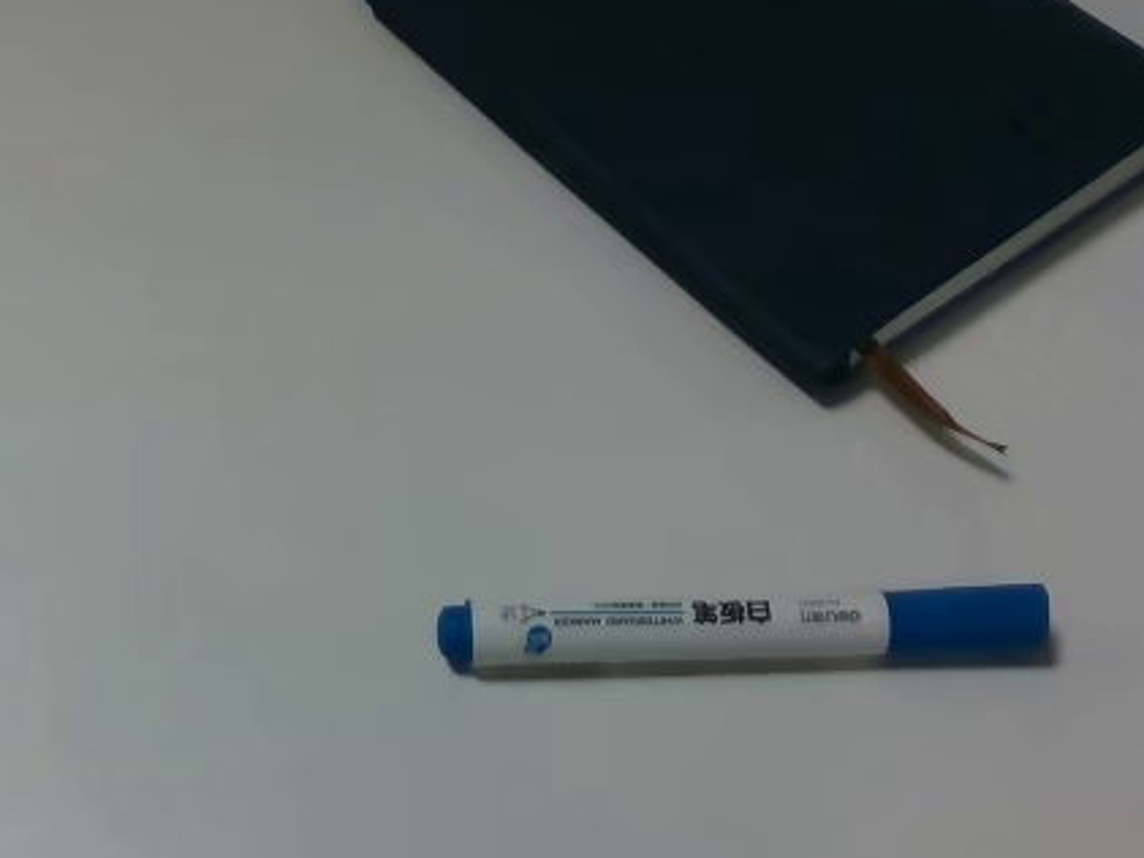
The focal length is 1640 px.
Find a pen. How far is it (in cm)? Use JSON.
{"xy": [955, 620], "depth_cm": 38.6}
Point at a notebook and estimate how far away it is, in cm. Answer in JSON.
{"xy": [832, 123], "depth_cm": 47.1}
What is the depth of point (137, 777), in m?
0.376
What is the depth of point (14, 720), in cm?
38.4
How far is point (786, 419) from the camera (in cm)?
43.3
